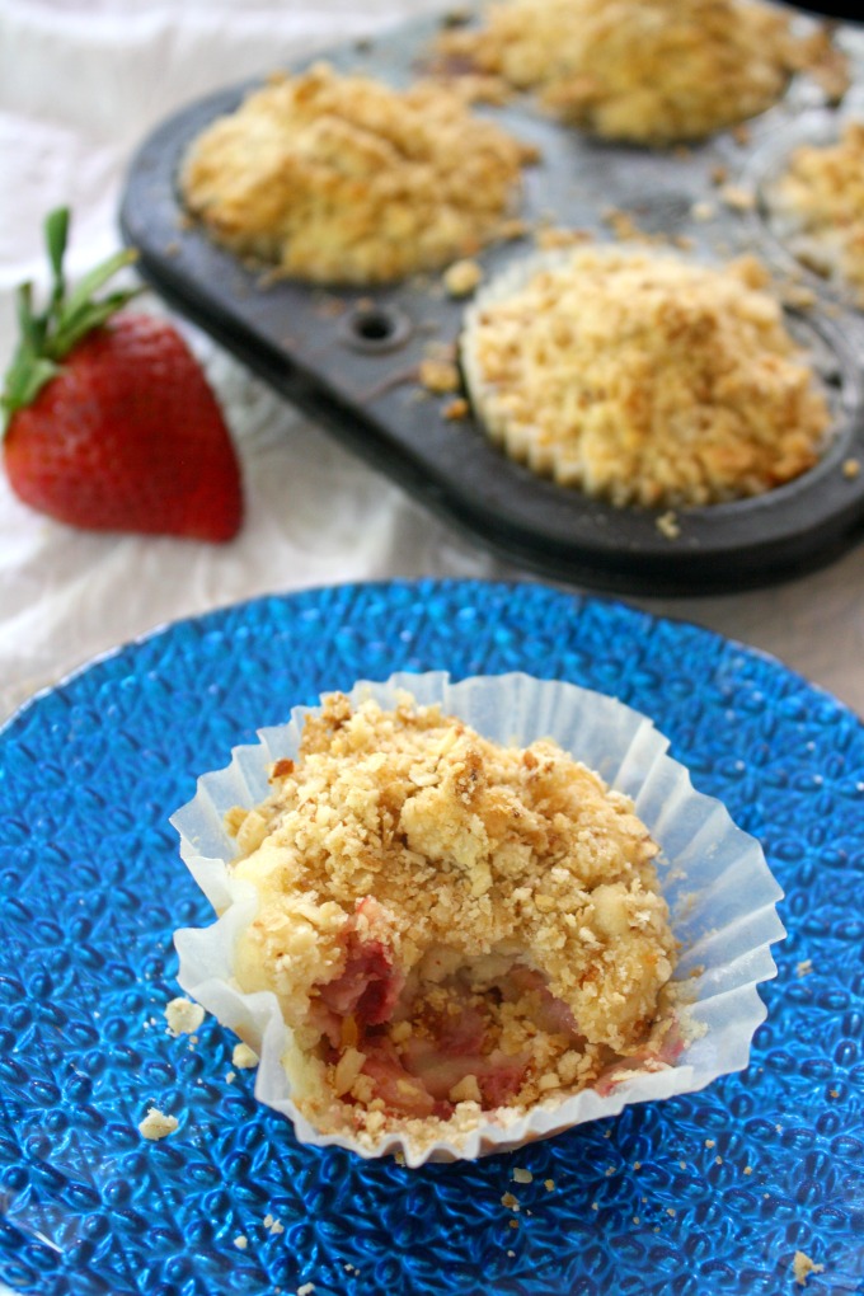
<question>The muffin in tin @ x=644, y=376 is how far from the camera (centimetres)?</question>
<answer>43.1 cm</answer>
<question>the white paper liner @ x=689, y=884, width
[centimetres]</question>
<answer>8.8 cm</answer>
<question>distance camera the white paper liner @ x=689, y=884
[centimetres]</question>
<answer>34.3 cm</answer>
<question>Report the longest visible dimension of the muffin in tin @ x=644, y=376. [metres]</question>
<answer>0.075 m</answer>
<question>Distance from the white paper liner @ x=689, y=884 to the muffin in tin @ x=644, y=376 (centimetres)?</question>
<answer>12.6 cm</answer>
